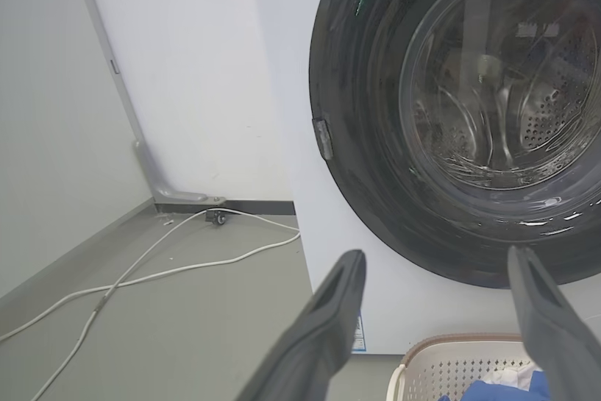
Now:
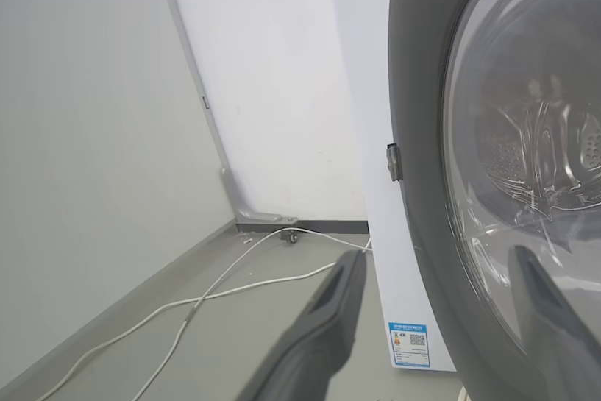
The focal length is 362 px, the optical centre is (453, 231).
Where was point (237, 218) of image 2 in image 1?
[155, 197]
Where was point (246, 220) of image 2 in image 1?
[166, 199]
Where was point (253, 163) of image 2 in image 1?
[172, 137]
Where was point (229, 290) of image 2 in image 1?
[145, 276]
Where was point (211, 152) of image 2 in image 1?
[122, 123]
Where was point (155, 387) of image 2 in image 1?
[60, 384]
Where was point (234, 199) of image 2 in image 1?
[151, 176]
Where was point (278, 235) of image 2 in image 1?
[202, 217]
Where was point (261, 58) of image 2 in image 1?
[179, 19]
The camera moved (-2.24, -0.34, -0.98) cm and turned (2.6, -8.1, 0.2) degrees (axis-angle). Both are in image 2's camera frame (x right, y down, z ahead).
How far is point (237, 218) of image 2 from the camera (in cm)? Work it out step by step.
In image 1: (155, 197)
Lens distortion: too large to triangulate
Estimated depth ≈ 123.6 cm
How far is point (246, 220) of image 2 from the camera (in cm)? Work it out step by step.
In image 1: (166, 199)
Lens distortion: too large to triangulate
Estimated depth ≈ 123.6 cm
